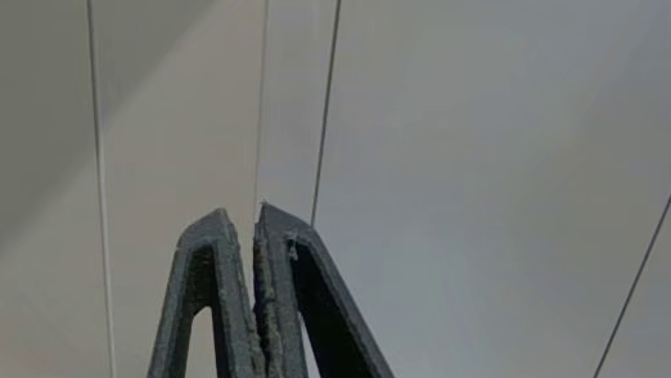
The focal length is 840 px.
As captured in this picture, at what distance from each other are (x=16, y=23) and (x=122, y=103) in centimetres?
13.1

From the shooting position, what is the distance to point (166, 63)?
52.8cm

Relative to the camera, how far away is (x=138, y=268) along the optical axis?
0.54 m

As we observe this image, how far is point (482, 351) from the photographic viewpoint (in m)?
0.94

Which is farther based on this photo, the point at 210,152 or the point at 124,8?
the point at 210,152

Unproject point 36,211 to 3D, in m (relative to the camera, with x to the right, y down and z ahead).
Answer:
(-0.146, 0.010, 0.389)

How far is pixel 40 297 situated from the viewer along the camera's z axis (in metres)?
0.41

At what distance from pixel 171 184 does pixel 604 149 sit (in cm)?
41.2

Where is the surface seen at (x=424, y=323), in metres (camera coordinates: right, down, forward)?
(0.092, 0.148, 0.936)

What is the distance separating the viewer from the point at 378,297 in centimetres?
93.0

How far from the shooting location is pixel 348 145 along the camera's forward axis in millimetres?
842

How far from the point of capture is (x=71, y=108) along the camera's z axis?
0.41m

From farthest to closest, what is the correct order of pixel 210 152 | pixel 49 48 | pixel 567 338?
1. pixel 567 338
2. pixel 210 152
3. pixel 49 48

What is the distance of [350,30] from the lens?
78.3cm

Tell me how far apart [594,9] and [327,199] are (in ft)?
0.98

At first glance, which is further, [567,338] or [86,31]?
[567,338]

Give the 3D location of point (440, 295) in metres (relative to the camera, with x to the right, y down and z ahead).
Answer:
(0.105, 0.114, 0.912)

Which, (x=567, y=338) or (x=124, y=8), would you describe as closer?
(x=124, y=8)

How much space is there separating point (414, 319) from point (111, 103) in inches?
21.96

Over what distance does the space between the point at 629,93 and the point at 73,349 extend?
52.6 centimetres

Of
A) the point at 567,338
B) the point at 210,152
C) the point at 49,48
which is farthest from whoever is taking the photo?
the point at 567,338

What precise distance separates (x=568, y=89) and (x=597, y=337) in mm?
276

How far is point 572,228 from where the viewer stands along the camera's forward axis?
0.84m
